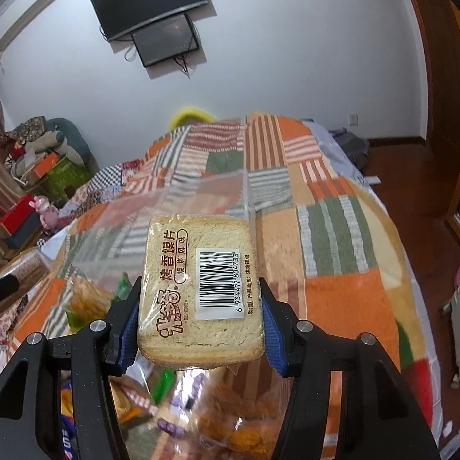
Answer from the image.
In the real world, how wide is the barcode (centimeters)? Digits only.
2.0

